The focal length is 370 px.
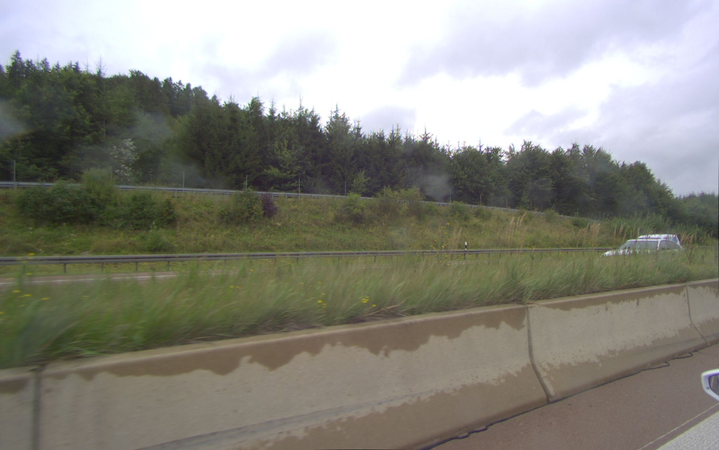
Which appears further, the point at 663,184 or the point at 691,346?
the point at 663,184

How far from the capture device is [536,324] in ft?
11.4

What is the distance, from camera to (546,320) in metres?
3.57

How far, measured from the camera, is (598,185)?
215ft

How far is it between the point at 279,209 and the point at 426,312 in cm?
2894

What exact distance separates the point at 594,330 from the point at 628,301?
2.80ft

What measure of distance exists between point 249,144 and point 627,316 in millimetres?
40748

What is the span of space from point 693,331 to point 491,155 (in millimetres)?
62208

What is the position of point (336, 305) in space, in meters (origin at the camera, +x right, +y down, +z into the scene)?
(-0.19, 0.54, 2.70)

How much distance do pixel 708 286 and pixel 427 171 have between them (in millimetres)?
47190

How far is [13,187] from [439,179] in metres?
45.8

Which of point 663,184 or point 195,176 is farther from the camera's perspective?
point 663,184

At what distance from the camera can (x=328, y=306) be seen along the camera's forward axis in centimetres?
271

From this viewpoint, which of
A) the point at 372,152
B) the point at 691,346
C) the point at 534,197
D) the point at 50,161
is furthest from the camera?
the point at 534,197

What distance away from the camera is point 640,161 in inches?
2976

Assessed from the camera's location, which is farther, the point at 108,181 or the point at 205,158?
the point at 205,158

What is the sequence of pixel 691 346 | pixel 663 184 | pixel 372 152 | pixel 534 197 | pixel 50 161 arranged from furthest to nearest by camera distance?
pixel 663 184
pixel 534 197
pixel 372 152
pixel 50 161
pixel 691 346

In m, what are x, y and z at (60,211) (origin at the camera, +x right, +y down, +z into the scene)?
(-18.23, -0.96, 22.28)

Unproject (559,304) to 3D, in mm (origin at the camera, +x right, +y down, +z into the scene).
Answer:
(1989, 746, 3721)

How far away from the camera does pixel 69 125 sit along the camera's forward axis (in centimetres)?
3181

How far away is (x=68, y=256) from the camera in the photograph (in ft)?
52.6

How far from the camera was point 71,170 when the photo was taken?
31000mm

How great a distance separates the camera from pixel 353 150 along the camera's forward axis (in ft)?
163
